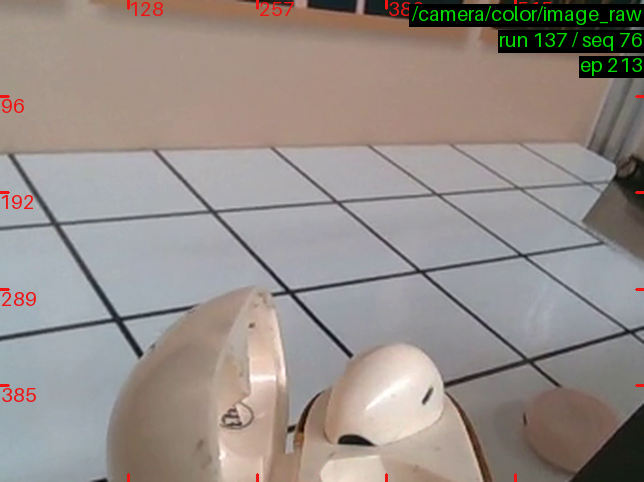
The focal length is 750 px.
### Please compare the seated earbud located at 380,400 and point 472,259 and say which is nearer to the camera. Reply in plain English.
In the depth comparison of the seated earbud located at 380,400 and point 472,259, the closer one is the seated earbud located at 380,400.

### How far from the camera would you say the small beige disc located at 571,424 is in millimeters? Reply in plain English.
The camera depth at the small beige disc located at 571,424 is 352 mm.

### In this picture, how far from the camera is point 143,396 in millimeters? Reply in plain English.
Relative to the camera, point 143,396 sits at a depth of 69 mm.

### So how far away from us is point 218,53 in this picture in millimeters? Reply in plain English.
The camera sees point 218,53 at a depth of 559 mm.

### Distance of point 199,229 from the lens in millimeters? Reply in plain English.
Looking through the camera, point 199,229 is about 472 mm away.

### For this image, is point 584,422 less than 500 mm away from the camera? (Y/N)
Y

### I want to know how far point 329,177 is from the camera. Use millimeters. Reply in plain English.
The depth of point 329,177 is 593 mm.

